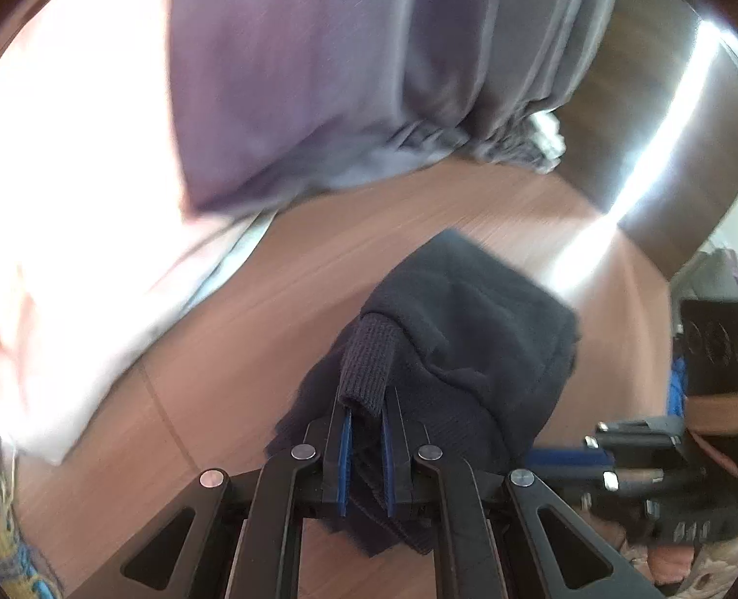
the wooden table at (252, 329) observed depth - 270 mm
the surface at (419, 74) observed depth - 369 mm
the surface at (150, 411) observed depth - 203 mm
